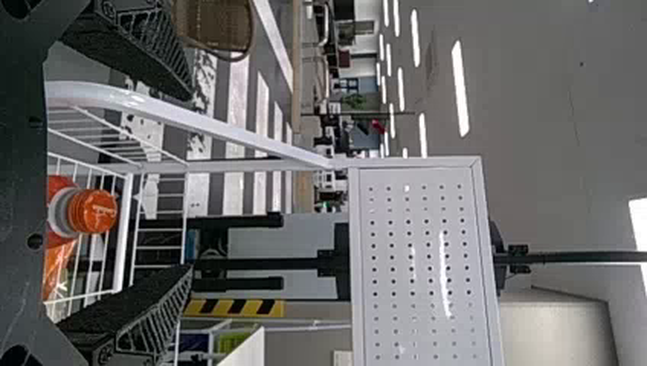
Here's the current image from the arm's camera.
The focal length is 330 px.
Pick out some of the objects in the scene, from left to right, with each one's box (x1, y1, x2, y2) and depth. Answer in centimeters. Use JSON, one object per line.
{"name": "orange bottle", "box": [43, 175, 117, 299], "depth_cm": 26.2}
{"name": "brown wicker chair", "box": [172, 0, 256, 63], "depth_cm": 168.6}
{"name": "white perforated metal panel", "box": [351, 168, 501, 366], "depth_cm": 44.1}

